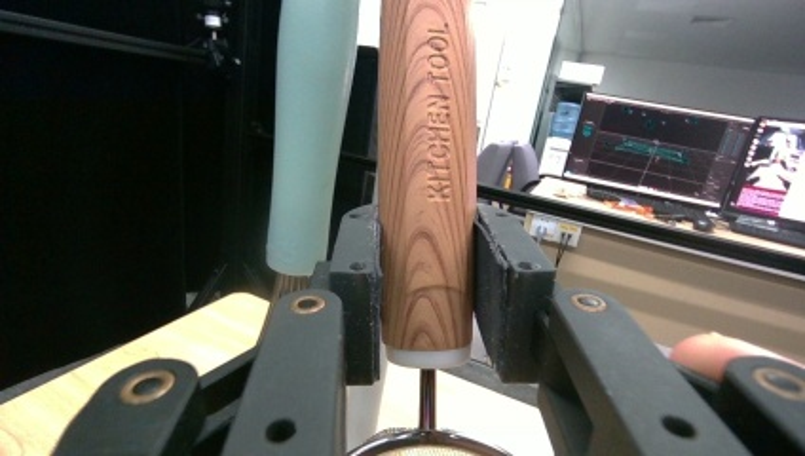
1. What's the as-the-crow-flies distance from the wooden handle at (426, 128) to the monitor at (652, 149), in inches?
70.6
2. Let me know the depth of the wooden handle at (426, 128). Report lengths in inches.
3.8
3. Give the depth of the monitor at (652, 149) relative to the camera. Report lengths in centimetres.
158.3
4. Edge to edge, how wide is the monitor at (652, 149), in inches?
13.4
